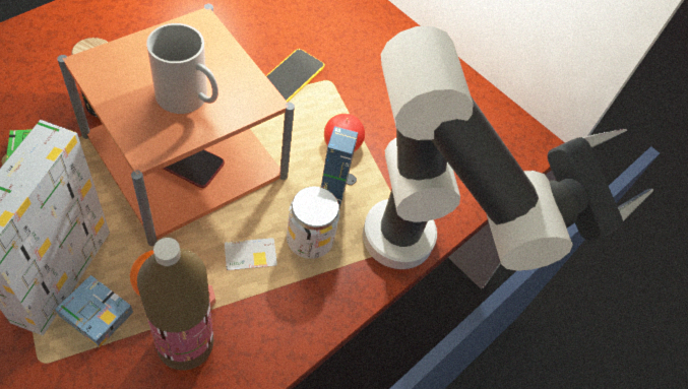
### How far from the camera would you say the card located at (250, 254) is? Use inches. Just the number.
45.0

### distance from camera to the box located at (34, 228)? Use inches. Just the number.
34.8

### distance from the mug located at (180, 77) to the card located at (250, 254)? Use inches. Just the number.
13.2

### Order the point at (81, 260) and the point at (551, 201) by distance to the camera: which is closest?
point at (551, 201)

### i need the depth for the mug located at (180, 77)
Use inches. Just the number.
38.2

